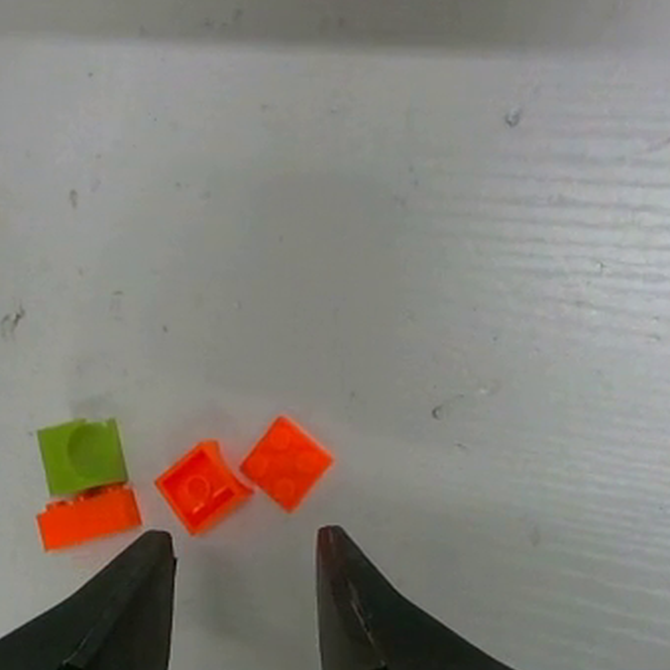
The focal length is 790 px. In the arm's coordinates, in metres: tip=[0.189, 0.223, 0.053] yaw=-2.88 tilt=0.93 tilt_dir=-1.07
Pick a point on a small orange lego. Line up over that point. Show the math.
Small orange lego: pixel (288, 462)
Spot straight below the gripper: (293, 530)
Offset right in the picture ~ 0.000 m
Offset up in the picture ~ 0.016 m
Picture right, in the arm's axes = (cos(yaw), sin(yaw)) = (cos(-2.88), sin(-2.88)) = (-0.966, -0.259)
Picture up, in the arm's axes = (-sin(yaw), cos(yaw)) = (0.259, -0.966)
Move = offset right * picture right + offset up * picture up = 0.000 * (-0.966, -0.259) + 0.016 * (0.259, -0.966) = (0.004, -0.015) m
New position = tip + move = (0.189, 0.223) + (0.004, -0.015) = (0.193, 0.208) m
Length of the move = sqrt(0.004**2 + (-0.015)**2) = 0.016 m
Lined up before moving (within 0.02 m)? 0.016 < 0.02, so yes
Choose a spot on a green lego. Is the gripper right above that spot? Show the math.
Green lego: pixel (80, 448)
Spot straight below the gripper: (293, 530)
Offset right in the picture ~ -0.048 m
Offset up in the picture ~ 0.019 m
Picture right, in the arm's axes = (cos(yaw), sin(yaw)) = (cos(-2.88), sin(-2.88)) = (-0.966, -0.259)
Picture up, in the arm's axes = (-sin(yaw), cos(yaw)) = (0.259, -0.966)
Move = offset right * picture right + offset up * picture up = -0.048 * (-0.966, -0.259) + 0.019 * (0.259, -0.966) = (0.051, -0.006) m
New position = tip + move = (0.189, 0.223) + (0.051, -0.006) = (0.240, 0.217) m
Length of the move = sqrt(0.051**2 + (-0.006)**2) = 0.051 m
Lined up (within 0.02 m)? 0.051 >= 0.02, so no
